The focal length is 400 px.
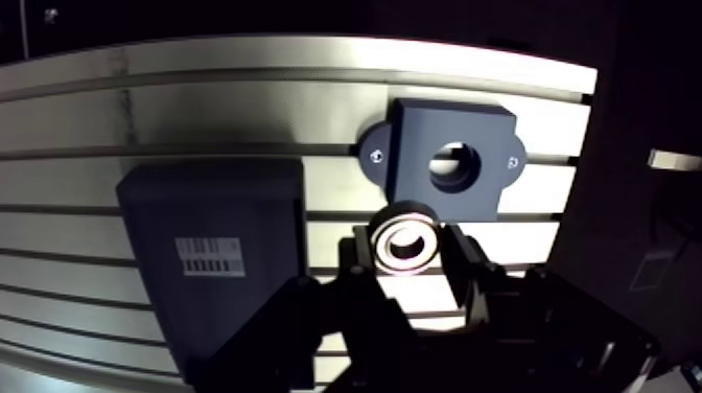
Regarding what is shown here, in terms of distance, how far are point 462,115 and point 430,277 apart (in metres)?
0.144

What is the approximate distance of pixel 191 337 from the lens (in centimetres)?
33.4

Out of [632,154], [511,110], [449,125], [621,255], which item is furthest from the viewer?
[621,255]

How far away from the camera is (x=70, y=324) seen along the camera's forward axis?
1.110ft

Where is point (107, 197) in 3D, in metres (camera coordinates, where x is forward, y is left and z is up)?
(0.271, 0.175, 0.003)

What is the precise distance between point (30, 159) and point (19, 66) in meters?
0.077

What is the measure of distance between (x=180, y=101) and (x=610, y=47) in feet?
4.833

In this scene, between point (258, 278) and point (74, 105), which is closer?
point (74, 105)

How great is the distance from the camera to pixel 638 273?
1.635 m

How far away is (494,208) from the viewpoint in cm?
25.8

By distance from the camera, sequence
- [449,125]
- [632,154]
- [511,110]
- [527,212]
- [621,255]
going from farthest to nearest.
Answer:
[621,255] → [632,154] → [527,212] → [511,110] → [449,125]

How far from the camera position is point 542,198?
0.933 feet

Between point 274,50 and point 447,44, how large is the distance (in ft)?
0.353

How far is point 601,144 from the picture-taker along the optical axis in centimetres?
129.4

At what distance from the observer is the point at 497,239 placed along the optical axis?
11.85 inches

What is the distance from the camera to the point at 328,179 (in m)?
0.272

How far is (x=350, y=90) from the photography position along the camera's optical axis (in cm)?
24.3

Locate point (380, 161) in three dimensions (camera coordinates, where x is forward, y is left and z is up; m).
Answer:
(0.257, -0.029, 0.025)

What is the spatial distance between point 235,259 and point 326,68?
153 millimetres

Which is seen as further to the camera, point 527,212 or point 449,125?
point 527,212

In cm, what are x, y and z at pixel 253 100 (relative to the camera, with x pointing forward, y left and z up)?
(24.5, 5.2, 6.3)

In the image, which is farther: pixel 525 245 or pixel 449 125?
pixel 525 245

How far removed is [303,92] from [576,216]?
5.165 feet
